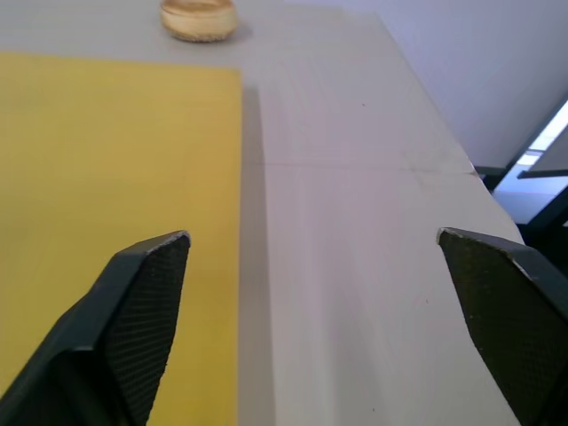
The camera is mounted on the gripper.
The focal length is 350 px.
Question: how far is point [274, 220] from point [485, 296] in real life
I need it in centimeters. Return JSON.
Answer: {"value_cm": 17.9}

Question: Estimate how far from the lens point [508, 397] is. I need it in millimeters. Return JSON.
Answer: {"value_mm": 72}

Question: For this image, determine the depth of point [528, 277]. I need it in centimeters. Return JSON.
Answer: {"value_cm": 6.6}

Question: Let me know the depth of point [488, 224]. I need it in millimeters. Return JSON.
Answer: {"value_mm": 284}

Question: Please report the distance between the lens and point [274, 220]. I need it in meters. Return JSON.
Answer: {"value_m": 0.251}

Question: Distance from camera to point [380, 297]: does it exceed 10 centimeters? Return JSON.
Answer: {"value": true}

